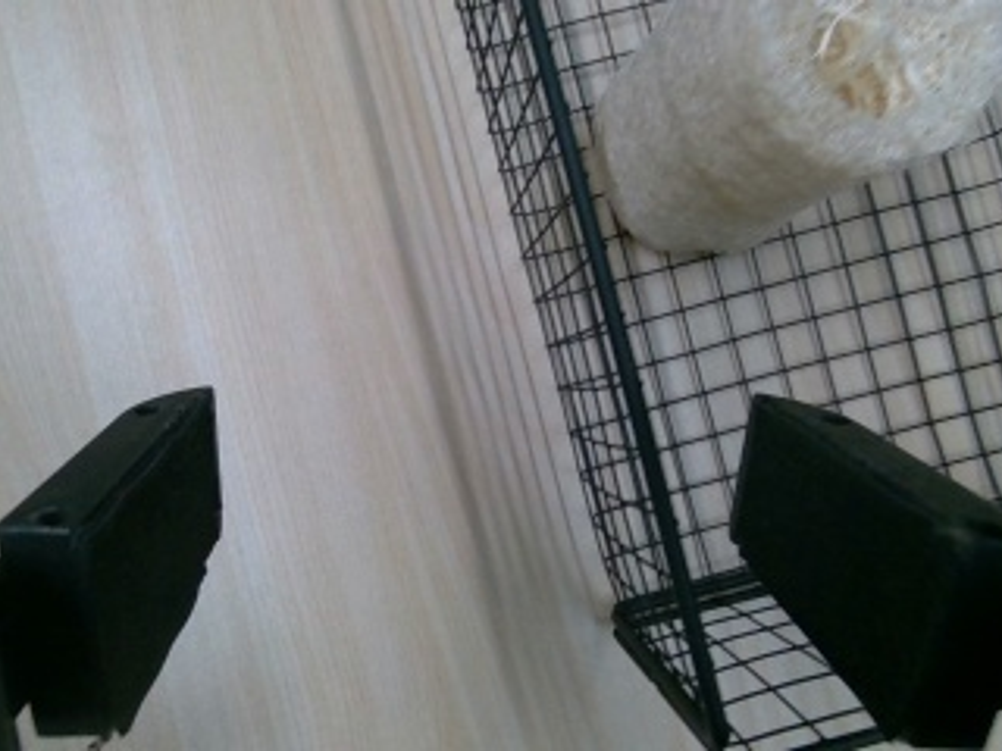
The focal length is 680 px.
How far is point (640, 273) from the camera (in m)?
0.202
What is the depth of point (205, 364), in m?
0.203
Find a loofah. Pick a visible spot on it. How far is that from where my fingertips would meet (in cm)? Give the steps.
Where the fingertips would meet: at (463, 414), depth ≈ 11.2 cm
Loofah: at (796, 120), depth ≈ 12.5 cm
Ahead = object depth - fingertip depth = 12.5 - 11.2 = 1.3 cm
Right of the fingertips ≈ 6.3 cm
Down from the fingertips ≈ -5.4 cm
Straight-line distance = sqrt(ahead^2 + right^2 + down^2) = sqrt(1.3^2 + 6.3^2 + (-5.4)^2) = 8.4 cm
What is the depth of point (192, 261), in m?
0.204
